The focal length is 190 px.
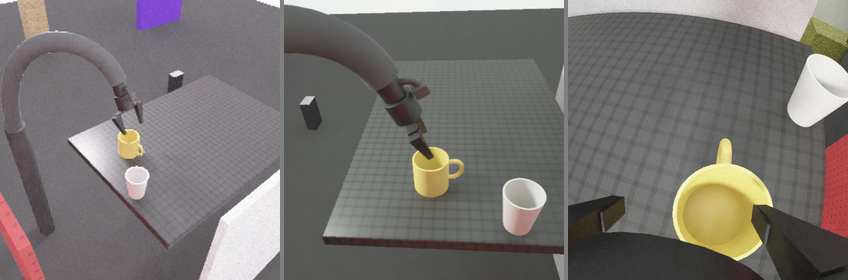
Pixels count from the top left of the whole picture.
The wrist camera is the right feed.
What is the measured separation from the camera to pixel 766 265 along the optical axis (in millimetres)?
191

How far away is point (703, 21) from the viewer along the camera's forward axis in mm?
371

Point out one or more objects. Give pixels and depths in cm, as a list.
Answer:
- cup (814, 96): 20.5 cm
- mug (720, 207): 21.5 cm

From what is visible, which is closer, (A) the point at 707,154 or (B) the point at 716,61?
(A) the point at 707,154

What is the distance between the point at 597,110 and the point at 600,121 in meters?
0.021

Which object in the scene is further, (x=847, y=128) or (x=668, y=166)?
(x=847, y=128)

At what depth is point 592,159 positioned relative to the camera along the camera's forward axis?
230mm

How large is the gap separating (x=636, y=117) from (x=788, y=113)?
0.765 ft

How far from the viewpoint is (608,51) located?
1.048ft

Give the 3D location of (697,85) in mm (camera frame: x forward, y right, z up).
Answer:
(290, -17, 86)

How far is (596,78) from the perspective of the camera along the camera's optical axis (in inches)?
11.36

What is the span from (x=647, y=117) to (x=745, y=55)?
0.705 feet

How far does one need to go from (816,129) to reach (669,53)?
0.947 feet

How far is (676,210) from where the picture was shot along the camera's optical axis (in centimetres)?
13.8

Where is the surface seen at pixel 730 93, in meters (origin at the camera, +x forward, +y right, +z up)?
(0.288, 0.036, 0.072)

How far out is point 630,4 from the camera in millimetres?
485

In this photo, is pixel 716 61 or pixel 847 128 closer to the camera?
pixel 716 61

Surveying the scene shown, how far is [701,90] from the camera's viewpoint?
28.7 centimetres
